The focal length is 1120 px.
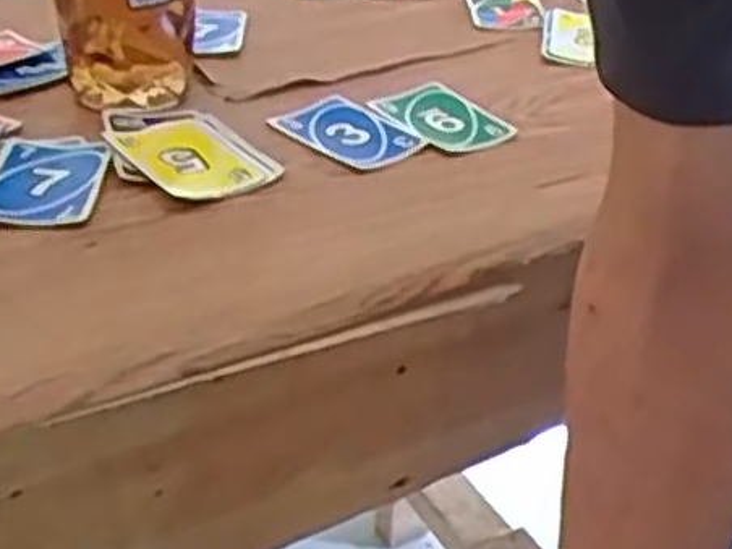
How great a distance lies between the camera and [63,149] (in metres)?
0.633

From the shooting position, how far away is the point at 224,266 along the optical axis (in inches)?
21.08

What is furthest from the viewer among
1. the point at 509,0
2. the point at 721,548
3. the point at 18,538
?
the point at 509,0

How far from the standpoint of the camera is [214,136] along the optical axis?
65.0 centimetres

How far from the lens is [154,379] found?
473 millimetres

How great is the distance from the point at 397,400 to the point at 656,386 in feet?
0.735

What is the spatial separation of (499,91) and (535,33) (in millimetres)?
98

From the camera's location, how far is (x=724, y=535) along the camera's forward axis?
0.404m

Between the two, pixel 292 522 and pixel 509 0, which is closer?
pixel 292 522

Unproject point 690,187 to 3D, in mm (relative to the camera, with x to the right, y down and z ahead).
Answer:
(97, -26, 329)

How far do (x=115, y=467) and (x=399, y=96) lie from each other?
310 mm

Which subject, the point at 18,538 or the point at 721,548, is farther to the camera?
the point at 18,538

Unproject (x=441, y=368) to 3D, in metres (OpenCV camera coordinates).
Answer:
(0.039, 0.048, 0.576)

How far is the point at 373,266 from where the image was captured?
54.2 centimetres

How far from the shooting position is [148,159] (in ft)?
2.032

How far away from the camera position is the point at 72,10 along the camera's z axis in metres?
0.690

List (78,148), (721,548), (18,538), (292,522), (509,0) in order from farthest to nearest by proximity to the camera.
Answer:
(509,0), (78,148), (292,522), (18,538), (721,548)

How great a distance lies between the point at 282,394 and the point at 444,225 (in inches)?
4.84

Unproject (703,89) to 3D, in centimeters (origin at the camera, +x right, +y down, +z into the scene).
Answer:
(9.4, -5.1, 30.5)

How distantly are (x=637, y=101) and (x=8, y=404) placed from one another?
27.2 cm

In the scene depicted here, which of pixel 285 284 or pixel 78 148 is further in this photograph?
pixel 78 148

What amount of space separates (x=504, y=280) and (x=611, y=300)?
18.7 centimetres

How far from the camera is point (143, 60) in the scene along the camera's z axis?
0.671m
